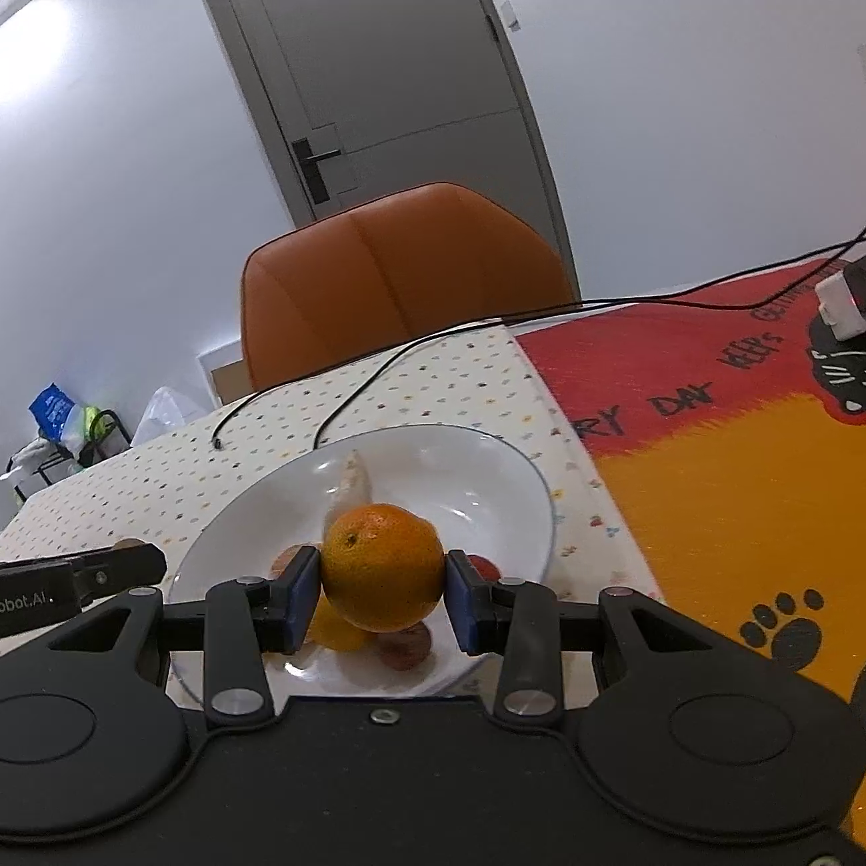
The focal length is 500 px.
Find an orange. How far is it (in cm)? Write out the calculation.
Location: (383, 557)
Edge pixels: (383, 504), (383, 632)
Span in pixels = 632 - 504 = 128 px
True span ≈ 3.6 cm
Depth = focal length * true span / span in pixels = 500 * 3.6 / 128 = 14.1 cm
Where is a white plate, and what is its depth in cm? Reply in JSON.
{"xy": [487, 500], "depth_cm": 25.8}
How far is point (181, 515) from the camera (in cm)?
39.4
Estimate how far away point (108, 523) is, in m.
0.431
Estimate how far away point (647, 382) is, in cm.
33.4
